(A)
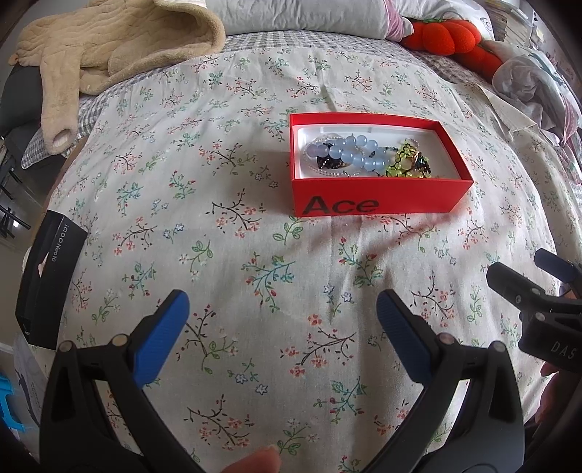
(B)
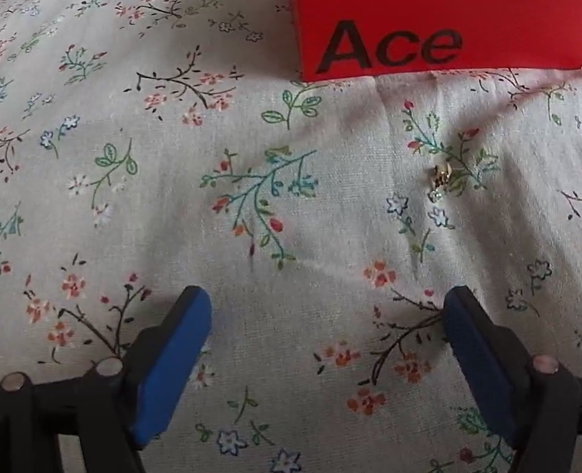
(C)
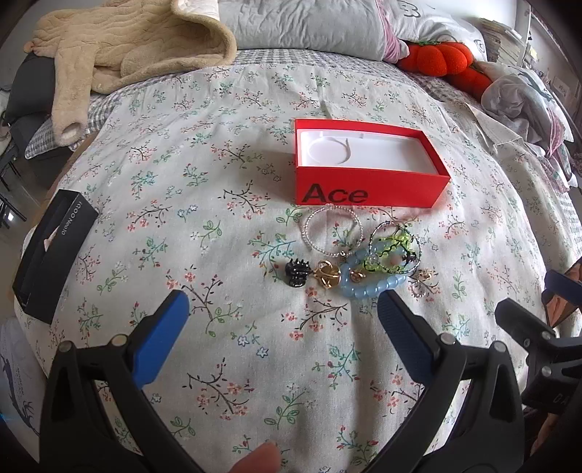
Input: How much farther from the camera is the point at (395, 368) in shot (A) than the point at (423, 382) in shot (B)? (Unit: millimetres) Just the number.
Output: 30
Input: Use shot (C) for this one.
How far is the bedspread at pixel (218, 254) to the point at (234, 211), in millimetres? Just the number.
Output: 50
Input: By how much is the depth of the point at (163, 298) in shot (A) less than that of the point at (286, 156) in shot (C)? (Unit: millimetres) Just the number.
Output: 113
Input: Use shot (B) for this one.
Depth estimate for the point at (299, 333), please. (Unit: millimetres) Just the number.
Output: 115
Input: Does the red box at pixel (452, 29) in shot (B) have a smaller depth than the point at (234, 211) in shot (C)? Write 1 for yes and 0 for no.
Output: 1
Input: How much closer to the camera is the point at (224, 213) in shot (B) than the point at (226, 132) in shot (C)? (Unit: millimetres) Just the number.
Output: 188
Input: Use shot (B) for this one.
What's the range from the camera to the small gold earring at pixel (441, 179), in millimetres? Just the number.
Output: 136
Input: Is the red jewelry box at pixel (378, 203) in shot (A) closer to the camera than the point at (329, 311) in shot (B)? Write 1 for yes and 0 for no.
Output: 0
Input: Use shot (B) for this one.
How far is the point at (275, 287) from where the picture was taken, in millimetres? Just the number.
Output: 122
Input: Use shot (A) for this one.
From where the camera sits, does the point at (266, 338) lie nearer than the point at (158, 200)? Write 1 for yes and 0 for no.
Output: 1
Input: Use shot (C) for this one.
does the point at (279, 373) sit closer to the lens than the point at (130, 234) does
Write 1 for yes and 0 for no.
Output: 1
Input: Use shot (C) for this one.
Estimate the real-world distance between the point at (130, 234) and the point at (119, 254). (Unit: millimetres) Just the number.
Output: 27
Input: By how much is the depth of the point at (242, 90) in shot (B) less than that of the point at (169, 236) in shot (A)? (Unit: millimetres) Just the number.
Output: 46
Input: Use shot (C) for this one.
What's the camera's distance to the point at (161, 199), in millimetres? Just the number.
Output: 246
